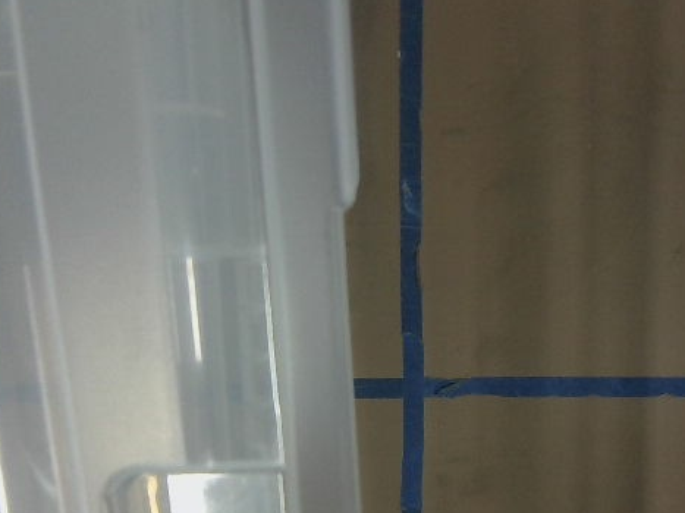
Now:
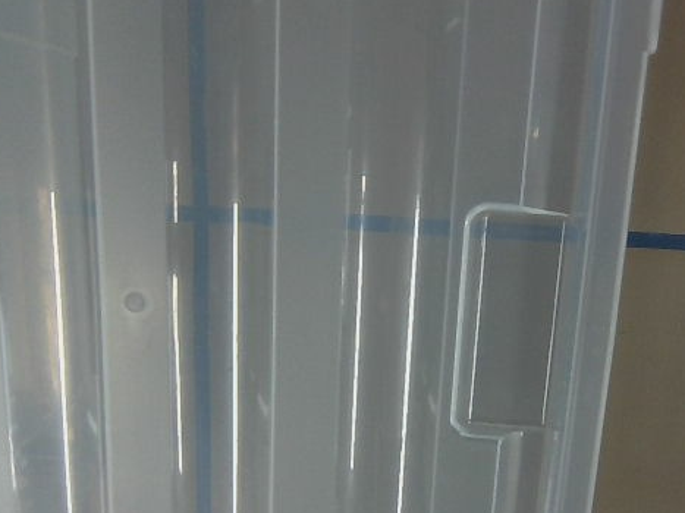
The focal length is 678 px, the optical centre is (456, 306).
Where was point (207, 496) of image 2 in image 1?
out of view
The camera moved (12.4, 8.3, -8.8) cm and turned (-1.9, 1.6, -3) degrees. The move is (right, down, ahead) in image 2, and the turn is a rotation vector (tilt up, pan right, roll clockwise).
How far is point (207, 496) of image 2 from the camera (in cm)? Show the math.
Same point in image 1: out of view, so can't triangulate
Estimated depth ≈ 45.7 cm
